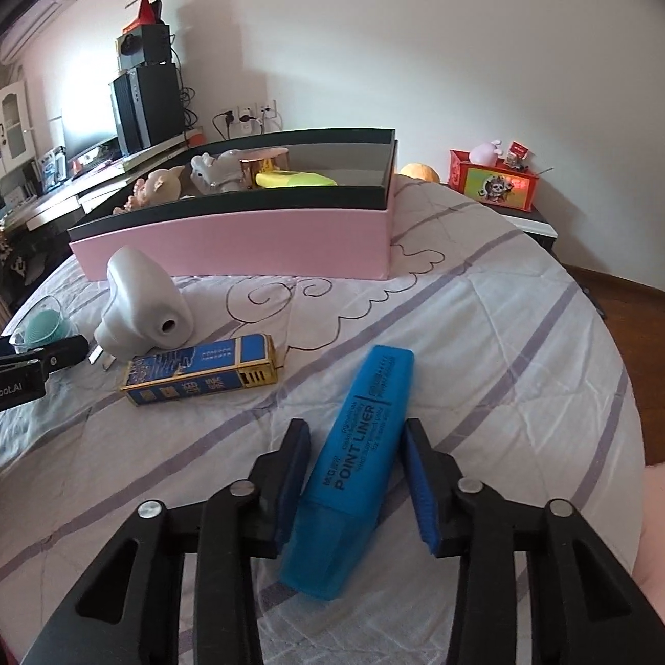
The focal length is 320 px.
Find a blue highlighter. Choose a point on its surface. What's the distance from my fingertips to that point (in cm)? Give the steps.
Where the fingertips would meet: pixel (355, 437), depth ≈ 12.9 cm
Blue highlighter: pixel (339, 504), depth ≈ 8.9 cm
Ahead = object depth − fingertip depth = 8.9 − 12.9 = -4.0 cm
Right of the fingertips ≈ -0.5 cm
Down from the fingertips ≈ 1.1 cm
Total distance = √(ahead² + right² + down²) = √((-4.0)² + (-0.5)² + 1.1²) = 4.2 cm
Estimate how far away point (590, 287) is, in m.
1.357
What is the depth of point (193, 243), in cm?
18.1
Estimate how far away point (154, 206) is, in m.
0.164
